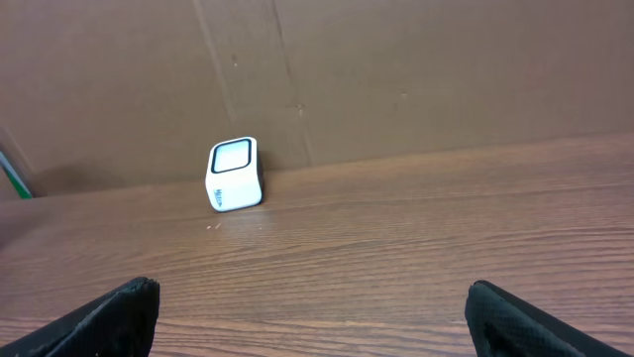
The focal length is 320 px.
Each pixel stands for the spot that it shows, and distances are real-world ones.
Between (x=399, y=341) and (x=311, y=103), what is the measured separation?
437 millimetres

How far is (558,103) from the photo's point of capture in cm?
51.5

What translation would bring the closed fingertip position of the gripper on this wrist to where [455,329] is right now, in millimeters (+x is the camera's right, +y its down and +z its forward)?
(121, 96, 179)

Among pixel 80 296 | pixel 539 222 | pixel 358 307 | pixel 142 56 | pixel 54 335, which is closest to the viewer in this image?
pixel 54 335

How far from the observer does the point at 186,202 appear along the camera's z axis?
2.040 ft

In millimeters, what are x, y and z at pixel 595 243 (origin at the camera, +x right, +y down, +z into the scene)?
(287, 67, 324)

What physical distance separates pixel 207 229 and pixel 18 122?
654 mm

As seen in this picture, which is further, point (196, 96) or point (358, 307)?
point (196, 96)

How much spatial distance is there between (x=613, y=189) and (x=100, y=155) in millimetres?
970

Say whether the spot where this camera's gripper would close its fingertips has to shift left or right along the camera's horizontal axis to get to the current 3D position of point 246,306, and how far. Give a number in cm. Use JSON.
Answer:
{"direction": "left", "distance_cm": 7.3}

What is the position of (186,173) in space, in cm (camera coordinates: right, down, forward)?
(-29.5, -1.0, 74.3)

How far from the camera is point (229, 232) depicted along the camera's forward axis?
0.49 metres

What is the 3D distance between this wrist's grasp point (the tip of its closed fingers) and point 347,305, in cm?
24.6

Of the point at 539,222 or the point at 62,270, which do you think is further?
the point at 62,270

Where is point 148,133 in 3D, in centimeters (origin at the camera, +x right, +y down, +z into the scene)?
(-37.0, -9.8, 71.4)

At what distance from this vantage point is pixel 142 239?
52.8 centimetres

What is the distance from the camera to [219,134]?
0.68 meters

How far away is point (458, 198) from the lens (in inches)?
17.59

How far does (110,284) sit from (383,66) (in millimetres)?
529

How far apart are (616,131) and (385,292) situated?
0.50 metres

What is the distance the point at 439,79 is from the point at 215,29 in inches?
15.81

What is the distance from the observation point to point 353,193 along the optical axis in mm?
520

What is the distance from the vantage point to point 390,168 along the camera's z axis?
1.878 feet

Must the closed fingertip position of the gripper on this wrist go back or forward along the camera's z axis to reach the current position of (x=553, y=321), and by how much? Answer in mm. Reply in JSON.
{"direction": "back", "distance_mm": 28}

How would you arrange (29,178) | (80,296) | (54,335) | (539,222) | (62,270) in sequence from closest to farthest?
(54,335) → (539,222) → (80,296) → (62,270) → (29,178)

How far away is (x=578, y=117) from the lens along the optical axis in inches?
20.43

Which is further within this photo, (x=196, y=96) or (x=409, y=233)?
(x=196, y=96)
